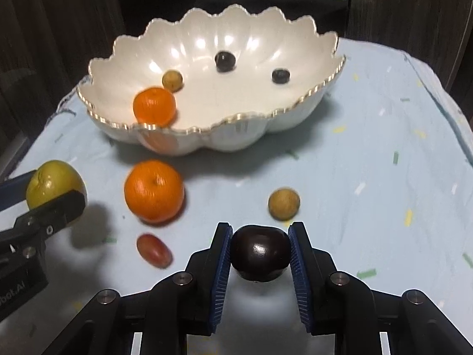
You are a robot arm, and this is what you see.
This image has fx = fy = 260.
[INFO] breadth of the small tan round fruit at (285, 201): 2.2 cm
[INFO] the small tan round fruit at (285, 201) depth (from camera): 17.4 cm
[INFO] nearer the camera, the pale blue cloth at (397, 184) or the orange at (152, 188): the orange
[INFO] the scalloped white bowl at (206, 108) camera depth: 26.6 cm
